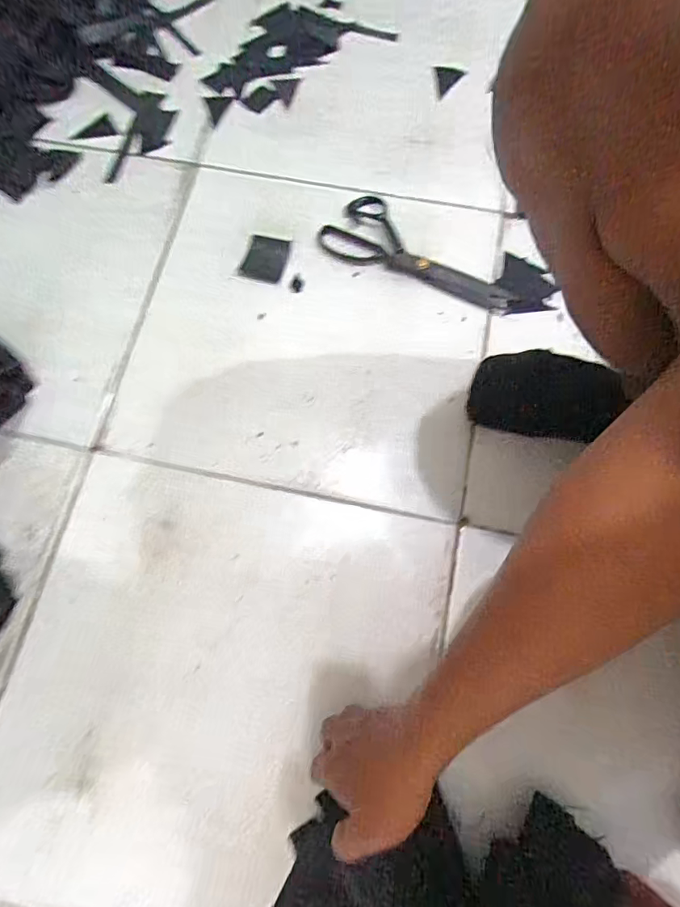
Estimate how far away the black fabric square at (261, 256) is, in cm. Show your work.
Opposite edges: (270, 236), (258, 281)
True size across the view ≈ 5.6 cm
Apparent size = √((270 − 258)² + (281 − 236)²) = 47 px
Focal length ≈ 470 px
Depth = focal length × true size / apparent size = 470 × 5.6 / 47 = 56.0 cm
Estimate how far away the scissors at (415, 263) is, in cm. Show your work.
Opposite edges: (318, 231), (519, 301)
True size across the view ≈ 25.1 cm
Apparent size = √((519 − 318)² + (301 − 231)²) = 213 px
Depth = focal length × true size / apparent size = 470 × 25.1 / 213 = 55.4 cm
